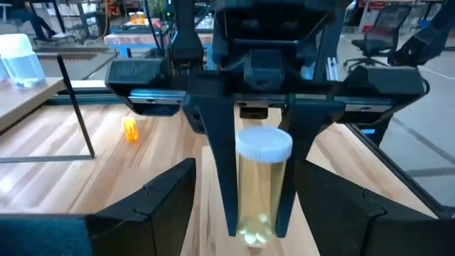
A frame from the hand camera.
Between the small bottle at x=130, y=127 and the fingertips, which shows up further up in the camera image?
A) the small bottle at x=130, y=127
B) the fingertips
A)
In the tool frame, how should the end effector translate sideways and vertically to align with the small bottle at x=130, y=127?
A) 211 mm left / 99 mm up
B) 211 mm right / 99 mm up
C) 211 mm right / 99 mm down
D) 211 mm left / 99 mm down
D)
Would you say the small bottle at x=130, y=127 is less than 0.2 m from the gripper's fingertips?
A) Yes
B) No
B)
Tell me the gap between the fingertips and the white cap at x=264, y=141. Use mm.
15 mm.
